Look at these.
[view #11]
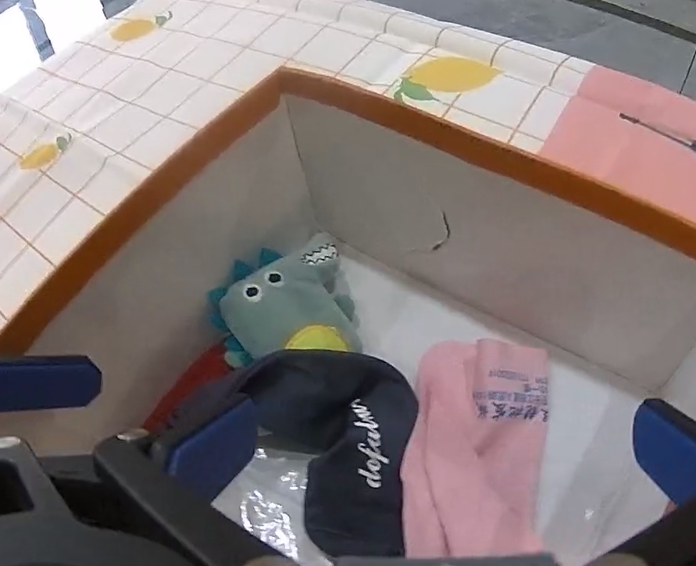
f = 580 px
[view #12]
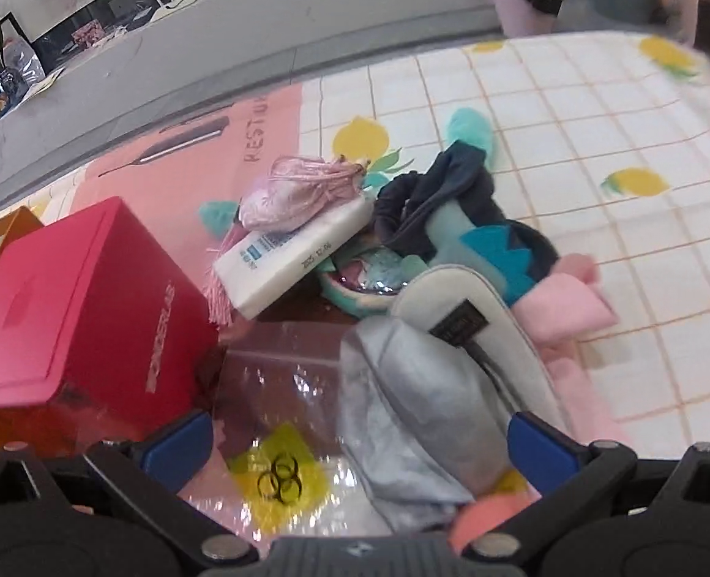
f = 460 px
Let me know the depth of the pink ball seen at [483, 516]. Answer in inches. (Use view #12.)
6.6 inches
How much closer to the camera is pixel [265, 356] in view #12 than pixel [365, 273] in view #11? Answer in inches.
1.9 inches
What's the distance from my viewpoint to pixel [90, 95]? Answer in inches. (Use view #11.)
18.4 inches
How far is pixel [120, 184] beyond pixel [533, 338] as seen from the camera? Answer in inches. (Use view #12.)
9.7 inches
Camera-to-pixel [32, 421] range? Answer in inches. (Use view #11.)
8.2 inches
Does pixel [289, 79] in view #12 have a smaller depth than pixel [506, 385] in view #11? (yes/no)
no
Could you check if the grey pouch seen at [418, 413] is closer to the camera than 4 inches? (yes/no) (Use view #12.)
no
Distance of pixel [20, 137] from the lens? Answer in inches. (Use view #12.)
64.7 inches
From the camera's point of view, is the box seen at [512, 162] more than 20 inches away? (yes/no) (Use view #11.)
no
